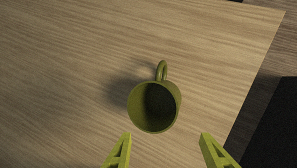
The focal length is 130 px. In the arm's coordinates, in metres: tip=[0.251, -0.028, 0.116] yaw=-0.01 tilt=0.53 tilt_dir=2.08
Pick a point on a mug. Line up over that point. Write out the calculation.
Mug: pixel (155, 103)
Going straight down, the gripper lands at: (177, 104)
Offset right in the image ≈ -0.057 m
Offset up in the image ≈ -0.019 m
Image right, in the arm's axes = (cos(yaw), sin(yaw)) = (cos(-0.01), sin(-0.01)) = (1.000, -0.010)
Image up, in the arm's axes = (-sin(yaw), cos(yaw)) = (0.010, 1.000)
Move = offset right × image right + offset up × image up = -0.057 × (1.000, -0.010) + (-0.019) × (0.010, 1.000) = (-0.057, -0.018) m
Goal = tip + move = (0.251, -0.028) + (-0.057, -0.018) = (0.194, -0.046) m
Distance to move = √((-0.057)² + (-0.018)²) = 0.060 m
Lined up before the move (within 0.02 m)? 0.060 ≥ 0.02, so no
